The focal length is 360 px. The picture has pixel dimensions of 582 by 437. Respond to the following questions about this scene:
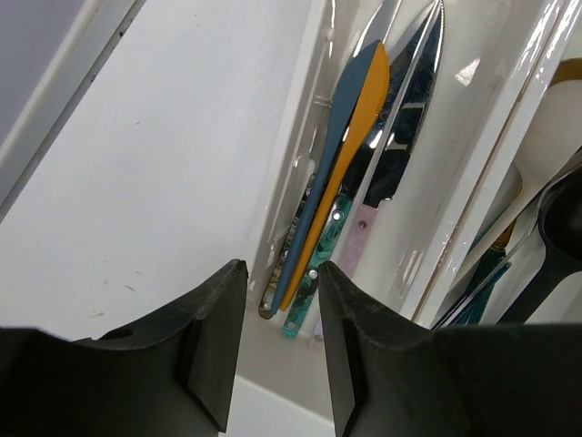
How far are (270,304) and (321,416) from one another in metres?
0.082

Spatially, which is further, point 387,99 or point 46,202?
point 46,202

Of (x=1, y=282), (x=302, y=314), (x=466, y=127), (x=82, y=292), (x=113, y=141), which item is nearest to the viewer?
(x=466, y=127)

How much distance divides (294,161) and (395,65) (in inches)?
3.20

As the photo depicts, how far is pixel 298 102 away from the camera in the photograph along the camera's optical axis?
17.3 centimetres

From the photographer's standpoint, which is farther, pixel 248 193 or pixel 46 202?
pixel 46 202

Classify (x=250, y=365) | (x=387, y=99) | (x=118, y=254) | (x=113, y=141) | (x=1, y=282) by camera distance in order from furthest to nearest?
(x=1, y=282) → (x=118, y=254) → (x=113, y=141) → (x=250, y=365) → (x=387, y=99)

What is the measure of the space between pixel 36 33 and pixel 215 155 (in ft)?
0.547

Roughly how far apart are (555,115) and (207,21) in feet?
0.693

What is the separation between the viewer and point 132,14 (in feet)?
0.841

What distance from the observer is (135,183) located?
0.938 ft

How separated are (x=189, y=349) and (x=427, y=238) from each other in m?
0.142

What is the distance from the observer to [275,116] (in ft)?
0.787

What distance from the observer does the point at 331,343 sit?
0.096 m

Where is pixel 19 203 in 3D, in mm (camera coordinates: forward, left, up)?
(330, 257, 19)

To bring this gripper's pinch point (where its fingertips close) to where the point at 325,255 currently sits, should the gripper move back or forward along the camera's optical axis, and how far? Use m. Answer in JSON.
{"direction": "forward", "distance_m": 0.092}

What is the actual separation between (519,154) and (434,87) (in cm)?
6.3

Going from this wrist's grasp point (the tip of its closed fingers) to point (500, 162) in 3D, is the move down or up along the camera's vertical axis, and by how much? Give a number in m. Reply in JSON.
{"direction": "up", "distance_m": 0.043}

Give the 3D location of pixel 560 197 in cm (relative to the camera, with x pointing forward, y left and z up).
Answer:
(17.9, -13.6, 1.3)

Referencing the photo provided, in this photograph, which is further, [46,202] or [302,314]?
[46,202]

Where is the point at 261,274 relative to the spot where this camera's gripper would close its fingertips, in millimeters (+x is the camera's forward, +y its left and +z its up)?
(78, 15, -16)

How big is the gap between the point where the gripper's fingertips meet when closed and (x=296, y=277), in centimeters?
10.4

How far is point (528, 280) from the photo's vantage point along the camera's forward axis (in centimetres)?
20.2

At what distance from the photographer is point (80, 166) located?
299 millimetres

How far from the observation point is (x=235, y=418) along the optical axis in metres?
0.316

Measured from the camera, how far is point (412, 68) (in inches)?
7.93

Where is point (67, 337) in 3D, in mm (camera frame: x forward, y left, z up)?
(354, 227, -114)
